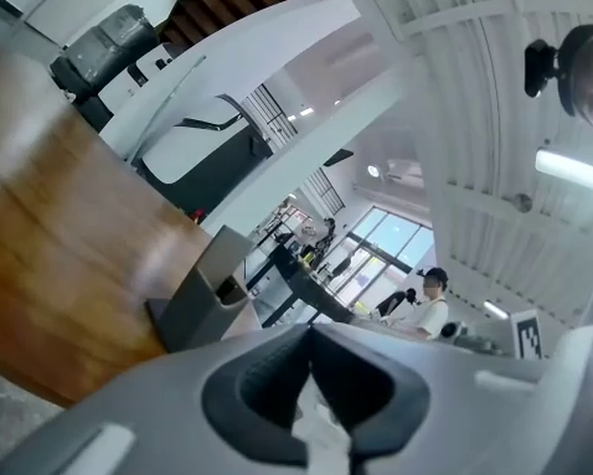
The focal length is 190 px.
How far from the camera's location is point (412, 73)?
119.3 centimetres

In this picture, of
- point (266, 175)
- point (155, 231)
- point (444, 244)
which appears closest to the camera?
point (155, 231)

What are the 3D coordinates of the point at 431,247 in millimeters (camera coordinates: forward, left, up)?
(5392, -4458, -362)

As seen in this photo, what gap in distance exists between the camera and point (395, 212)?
22.997 ft

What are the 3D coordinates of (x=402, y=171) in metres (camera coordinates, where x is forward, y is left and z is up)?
(5.732, -3.681, 2.276)

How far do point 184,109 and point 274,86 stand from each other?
583.9cm

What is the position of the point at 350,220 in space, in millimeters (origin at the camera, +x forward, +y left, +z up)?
(7811, -2318, 742)

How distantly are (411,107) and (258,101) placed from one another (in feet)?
19.159

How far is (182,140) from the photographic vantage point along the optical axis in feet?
3.665

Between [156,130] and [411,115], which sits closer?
[156,130]

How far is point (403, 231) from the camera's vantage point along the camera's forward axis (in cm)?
652.0

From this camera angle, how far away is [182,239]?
0.444m

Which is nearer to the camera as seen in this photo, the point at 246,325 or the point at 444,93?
the point at 246,325

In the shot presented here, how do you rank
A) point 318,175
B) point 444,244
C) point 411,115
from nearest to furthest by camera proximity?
point 411,115, point 444,244, point 318,175

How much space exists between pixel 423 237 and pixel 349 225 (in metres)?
3.000

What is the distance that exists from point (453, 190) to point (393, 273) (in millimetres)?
4599

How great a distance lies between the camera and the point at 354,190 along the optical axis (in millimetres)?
7923

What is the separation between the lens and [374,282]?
618.8 centimetres

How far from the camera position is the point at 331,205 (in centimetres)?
772.8

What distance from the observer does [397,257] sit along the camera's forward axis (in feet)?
20.091

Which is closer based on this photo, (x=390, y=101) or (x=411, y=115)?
(x=390, y=101)

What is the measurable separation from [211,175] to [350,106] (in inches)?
41.97

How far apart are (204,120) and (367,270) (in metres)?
6.716
